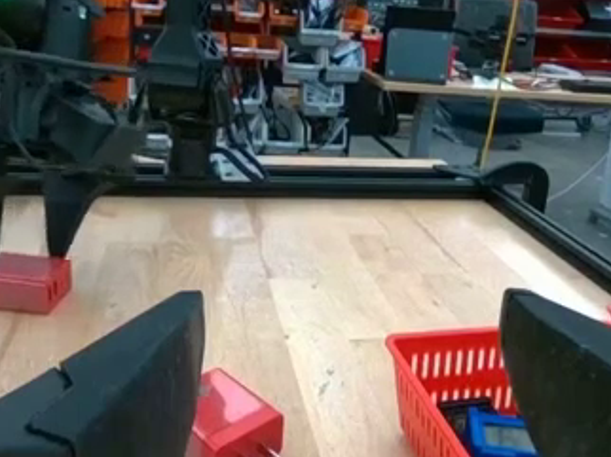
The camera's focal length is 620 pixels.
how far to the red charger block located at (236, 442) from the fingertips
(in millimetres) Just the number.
224
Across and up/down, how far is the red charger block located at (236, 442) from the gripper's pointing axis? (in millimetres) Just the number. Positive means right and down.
[-39, 161]
